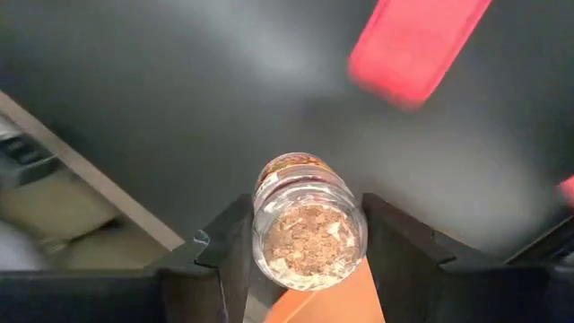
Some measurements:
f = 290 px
State the distance between the gripper fingertips and the small corked bottle. (in m)
0.021 metres

